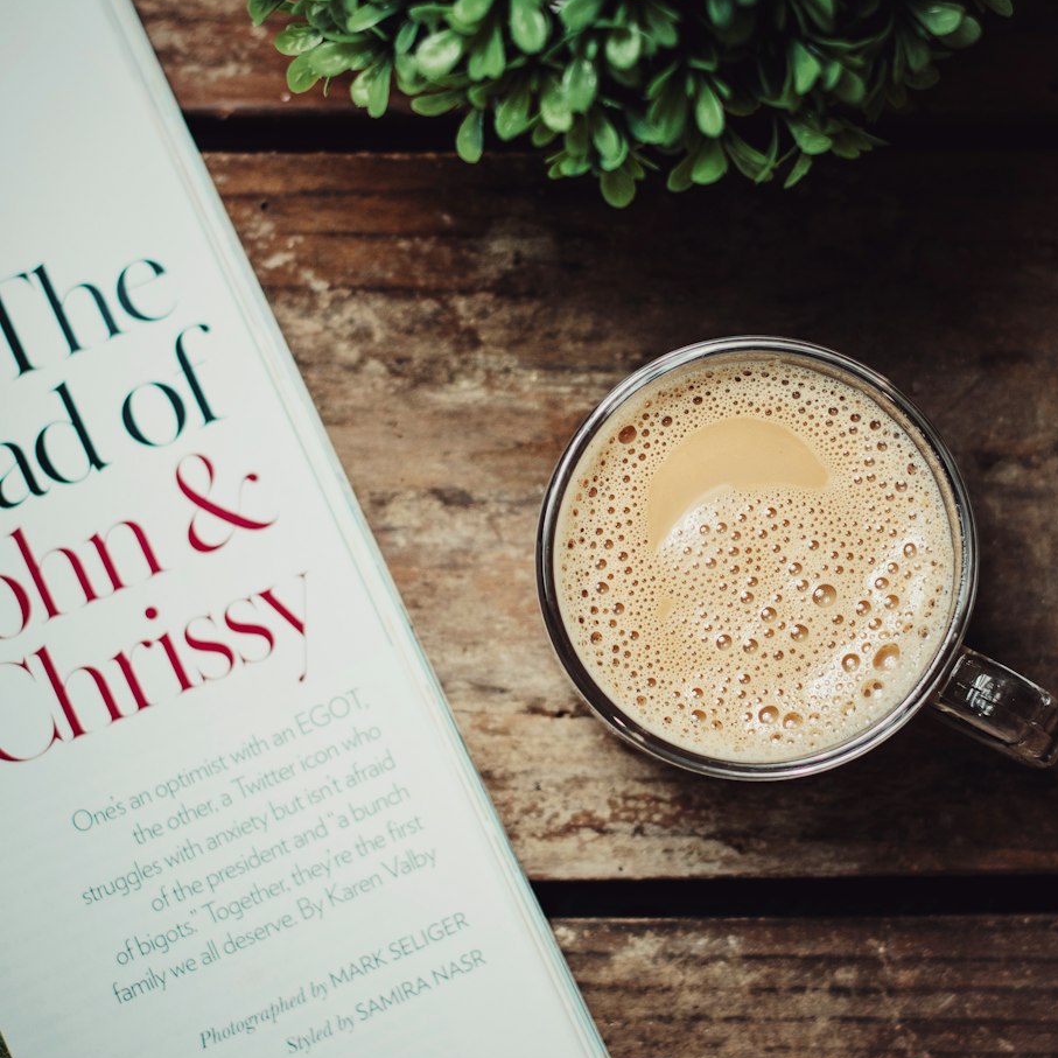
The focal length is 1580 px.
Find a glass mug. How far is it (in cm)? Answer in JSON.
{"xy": [946, 661], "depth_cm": 29.7}
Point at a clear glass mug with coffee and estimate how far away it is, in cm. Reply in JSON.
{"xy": [770, 569], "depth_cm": 30.3}
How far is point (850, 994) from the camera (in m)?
0.318
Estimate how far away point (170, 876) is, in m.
0.317
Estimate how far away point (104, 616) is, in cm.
31.9
